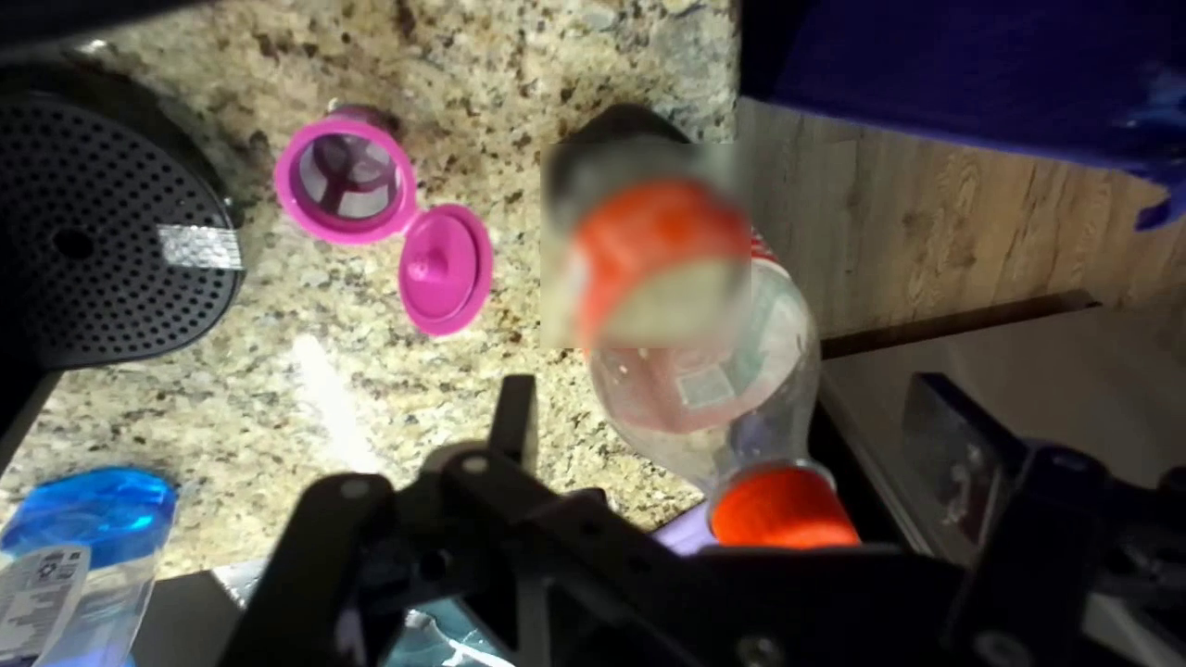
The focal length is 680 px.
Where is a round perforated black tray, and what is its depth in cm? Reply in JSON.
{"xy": [108, 183], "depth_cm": 26.3}
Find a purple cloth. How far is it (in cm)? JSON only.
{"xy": [1040, 77], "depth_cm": 21.6}
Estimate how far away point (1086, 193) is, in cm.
159.0
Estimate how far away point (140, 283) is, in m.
0.290
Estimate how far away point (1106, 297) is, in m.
1.773
